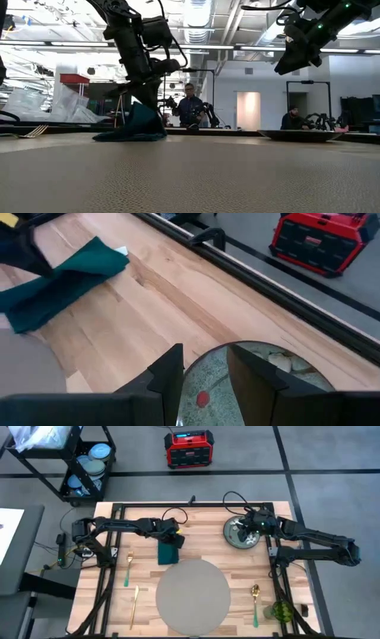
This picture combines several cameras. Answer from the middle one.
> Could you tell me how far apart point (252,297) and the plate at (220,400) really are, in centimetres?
19.1
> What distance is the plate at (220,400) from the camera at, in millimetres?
252
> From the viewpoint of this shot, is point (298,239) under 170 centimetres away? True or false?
True
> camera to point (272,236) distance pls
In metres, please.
1.699
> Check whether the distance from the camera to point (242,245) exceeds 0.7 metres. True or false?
True
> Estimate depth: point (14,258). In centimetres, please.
27.9
